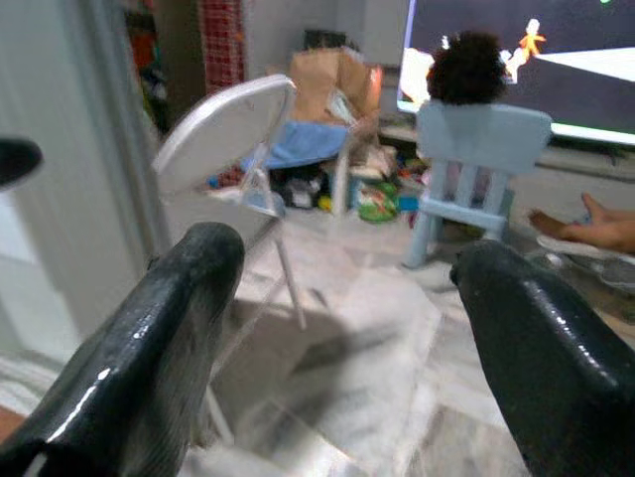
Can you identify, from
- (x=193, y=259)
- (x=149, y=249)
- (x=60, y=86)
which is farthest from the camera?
(x=149, y=249)

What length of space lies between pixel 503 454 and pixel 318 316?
23.27 inches

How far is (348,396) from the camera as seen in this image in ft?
3.274

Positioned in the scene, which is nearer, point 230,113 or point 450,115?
point 230,113

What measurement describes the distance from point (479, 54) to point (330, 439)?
1.015 metres

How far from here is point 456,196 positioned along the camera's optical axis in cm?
127.4

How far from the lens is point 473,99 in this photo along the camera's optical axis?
107.1 centimetres

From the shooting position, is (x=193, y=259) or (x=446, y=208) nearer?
(x=193, y=259)

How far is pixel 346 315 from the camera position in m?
1.244

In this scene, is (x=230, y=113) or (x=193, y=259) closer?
(x=193, y=259)

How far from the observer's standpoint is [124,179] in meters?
0.401

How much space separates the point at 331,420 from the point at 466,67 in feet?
3.124

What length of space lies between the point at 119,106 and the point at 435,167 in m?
1.047

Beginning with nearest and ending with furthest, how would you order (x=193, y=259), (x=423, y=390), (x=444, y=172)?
(x=193, y=259)
(x=423, y=390)
(x=444, y=172)

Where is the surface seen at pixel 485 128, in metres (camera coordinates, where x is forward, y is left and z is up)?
(1.095, -0.463, 0.295)

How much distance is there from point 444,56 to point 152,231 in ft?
3.124

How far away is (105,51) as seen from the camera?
1.142 feet

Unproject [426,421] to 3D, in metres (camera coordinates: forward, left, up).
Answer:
(0.943, -0.257, -0.438)

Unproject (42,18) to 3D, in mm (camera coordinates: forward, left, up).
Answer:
(309, 213, 169)

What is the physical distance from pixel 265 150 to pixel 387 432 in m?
0.713

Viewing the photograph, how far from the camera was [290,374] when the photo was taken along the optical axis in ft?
3.448

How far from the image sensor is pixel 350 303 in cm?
129.4

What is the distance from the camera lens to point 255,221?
3.151 ft
